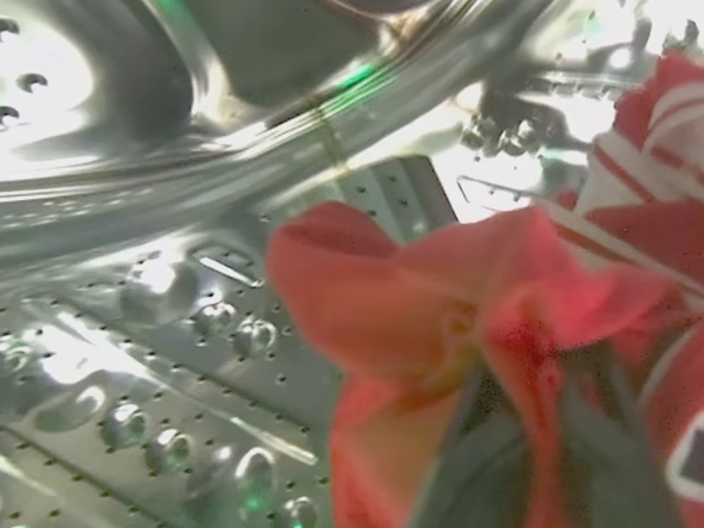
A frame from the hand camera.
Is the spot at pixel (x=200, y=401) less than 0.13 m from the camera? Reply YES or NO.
NO.
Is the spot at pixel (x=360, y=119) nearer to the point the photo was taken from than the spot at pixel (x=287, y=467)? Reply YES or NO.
NO.
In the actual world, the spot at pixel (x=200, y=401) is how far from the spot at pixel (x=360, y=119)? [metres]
Straight line: 0.13 m.
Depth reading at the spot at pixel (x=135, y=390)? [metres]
I'd estimate 0.28 m.
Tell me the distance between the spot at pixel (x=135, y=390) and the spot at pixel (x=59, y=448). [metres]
0.03 m
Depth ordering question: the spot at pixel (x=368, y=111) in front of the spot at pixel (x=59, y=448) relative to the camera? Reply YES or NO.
NO.
